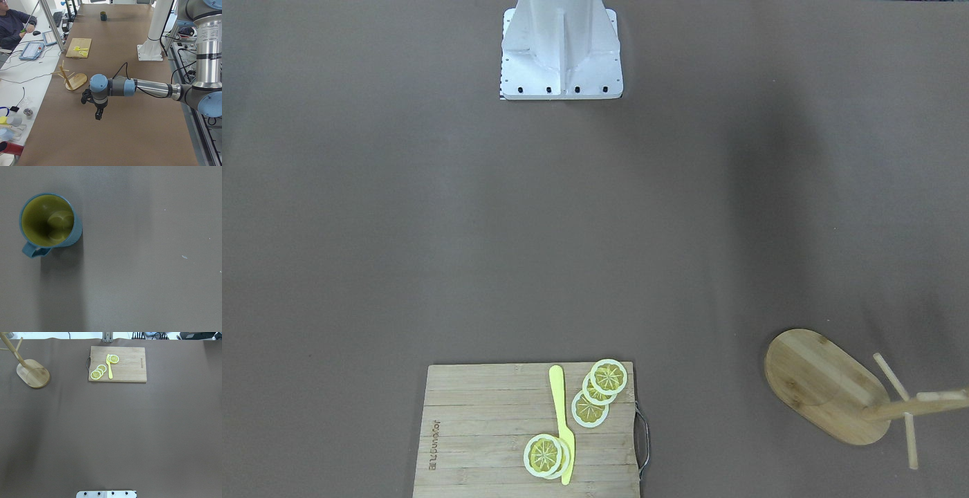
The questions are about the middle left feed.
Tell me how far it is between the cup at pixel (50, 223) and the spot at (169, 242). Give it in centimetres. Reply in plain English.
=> The estimated distance from the spot at (169, 242) to the cup at pixel (50, 223) is 25.3 cm.
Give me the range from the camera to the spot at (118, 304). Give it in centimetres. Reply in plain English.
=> Along the camera's viewing axis, the spot at (118, 304) is 33.8 cm out.
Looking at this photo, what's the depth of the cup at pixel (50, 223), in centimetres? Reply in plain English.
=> From where the picture was taken, the cup at pixel (50, 223) is about 32.8 cm away.
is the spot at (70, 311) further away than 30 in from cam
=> No
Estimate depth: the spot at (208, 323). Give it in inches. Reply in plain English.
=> In camera coordinates, the spot at (208, 323) has a depth of 13.7 in.
